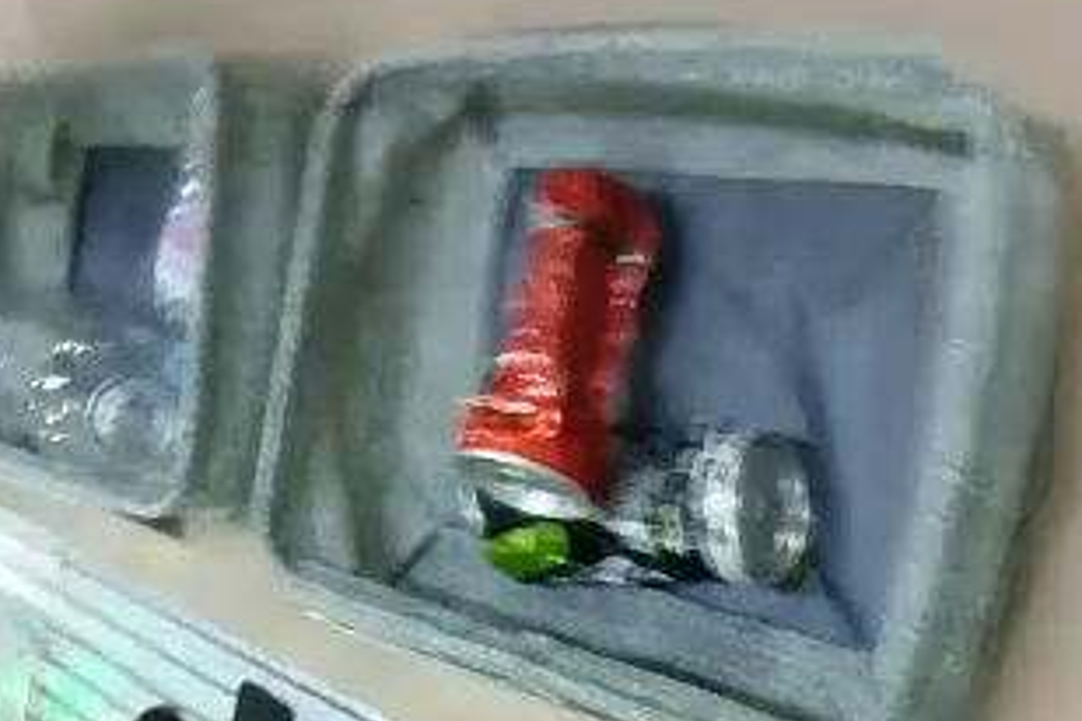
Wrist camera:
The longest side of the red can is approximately 13.2 centimeters.
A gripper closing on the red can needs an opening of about 4.8 centimeters.
